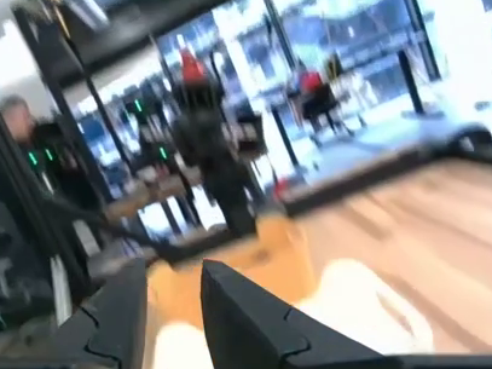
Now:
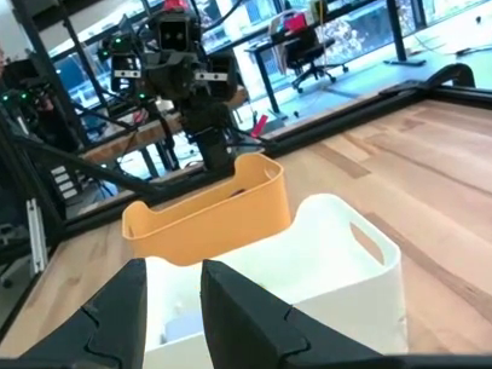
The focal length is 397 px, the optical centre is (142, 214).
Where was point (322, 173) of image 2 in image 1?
[344, 235]
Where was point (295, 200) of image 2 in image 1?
[319, 264]
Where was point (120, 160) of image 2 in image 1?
[141, 212]
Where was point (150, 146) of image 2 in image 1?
[170, 200]
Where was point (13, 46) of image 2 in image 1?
[40, 107]
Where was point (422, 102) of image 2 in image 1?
[442, 161]
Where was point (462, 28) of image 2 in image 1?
[477, 80]
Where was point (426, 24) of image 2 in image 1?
[439, 76]
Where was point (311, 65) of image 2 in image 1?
[327, 118]
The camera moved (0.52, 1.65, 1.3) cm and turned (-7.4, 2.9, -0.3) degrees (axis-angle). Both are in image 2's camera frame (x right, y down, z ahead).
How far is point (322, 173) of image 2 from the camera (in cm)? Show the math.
In image 1: (344, 235)
Lens distortion: small
Without the rotation = (344, 235) rotated by (7.4, -2.9, 0.3) degrees = (320, 185)
Shift in y = 185 - 173 = 12 px
Pixels from centre = 185 - 214 = -29 px
Depth = (focal length * move down - pixels from centre * move ahead) / shift = (397 * 1.65 - (-29) * 1.3) / 12 = (655.05 - (-37.7)) / 12 = 692.75 / 12 = 57.7 cm
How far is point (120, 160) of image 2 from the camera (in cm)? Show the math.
In image 1: (141, 212)
Lens distortion: small
Without the rotation = (141, 212) rotated by (7.4, -2.9, 0.3) degrees = (121, 160)
Shift in x = 121 - 120 = 1 px, too small to triangulate
Estimated depth ~ 181.4 cm
